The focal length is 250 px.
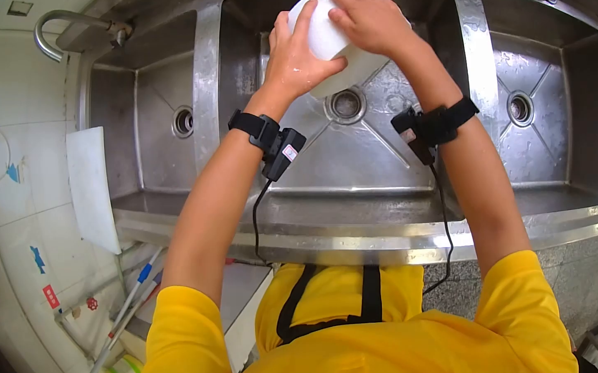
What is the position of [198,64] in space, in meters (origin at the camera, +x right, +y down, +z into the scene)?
(-0.220, -0.259, 0.469)

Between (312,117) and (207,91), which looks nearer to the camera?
(207,91)

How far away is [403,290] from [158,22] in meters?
0.849

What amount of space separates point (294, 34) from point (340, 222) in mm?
350

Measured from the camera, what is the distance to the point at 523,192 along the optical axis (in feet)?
1.699

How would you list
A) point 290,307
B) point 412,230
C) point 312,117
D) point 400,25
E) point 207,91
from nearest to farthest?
point 400,25 → point 290,307 → point 412,230 → point 207,91 → point 312,117

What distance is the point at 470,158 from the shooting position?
0.678 ft

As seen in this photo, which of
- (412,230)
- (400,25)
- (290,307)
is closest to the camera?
(400,25)

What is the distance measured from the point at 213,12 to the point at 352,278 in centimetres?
61.7

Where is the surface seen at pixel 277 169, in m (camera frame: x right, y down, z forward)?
(-0.027, -0.021, 0.317)

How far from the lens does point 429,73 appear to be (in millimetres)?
206

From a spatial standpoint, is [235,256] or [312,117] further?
[312,117]

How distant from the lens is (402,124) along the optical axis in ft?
0.903

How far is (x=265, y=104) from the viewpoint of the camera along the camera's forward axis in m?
0.272

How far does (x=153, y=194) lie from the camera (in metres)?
0.850

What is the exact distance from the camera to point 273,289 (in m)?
0.525

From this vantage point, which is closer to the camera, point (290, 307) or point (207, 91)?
point (290, 307)

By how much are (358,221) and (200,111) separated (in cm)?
39.5

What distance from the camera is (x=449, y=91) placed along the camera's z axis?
0.206 meters

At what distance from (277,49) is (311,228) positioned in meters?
0.329

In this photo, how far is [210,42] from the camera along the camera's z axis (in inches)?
17.90

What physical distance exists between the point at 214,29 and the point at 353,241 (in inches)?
20.62

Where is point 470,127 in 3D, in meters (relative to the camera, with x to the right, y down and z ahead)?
(0.170, -0.058, 0.206)
